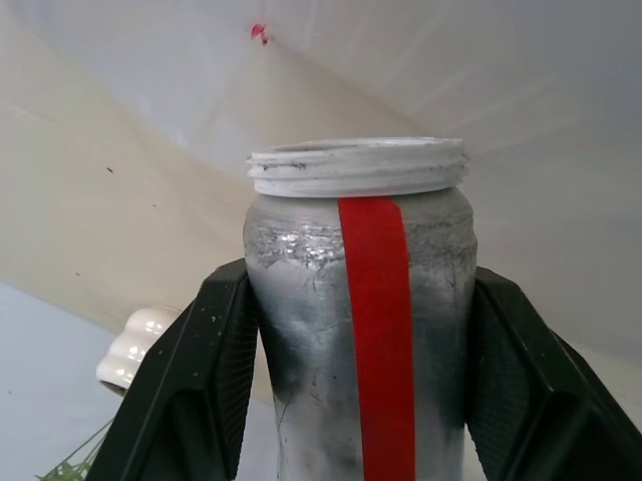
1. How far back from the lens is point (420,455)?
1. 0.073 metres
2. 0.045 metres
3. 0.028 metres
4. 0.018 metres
1
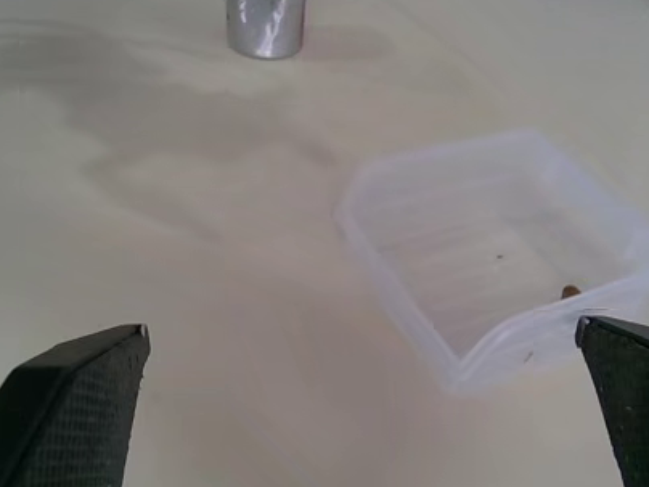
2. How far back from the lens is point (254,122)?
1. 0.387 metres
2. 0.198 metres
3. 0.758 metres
1
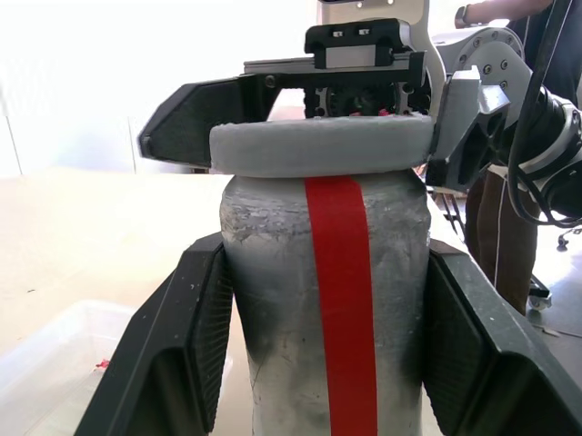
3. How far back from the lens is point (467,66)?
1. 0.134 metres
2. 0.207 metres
2
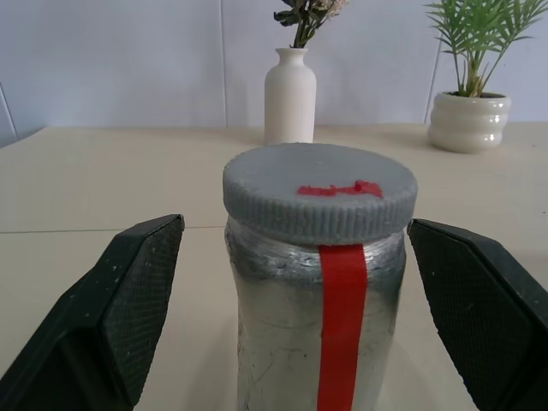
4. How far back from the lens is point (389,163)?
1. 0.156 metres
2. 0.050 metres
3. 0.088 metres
3
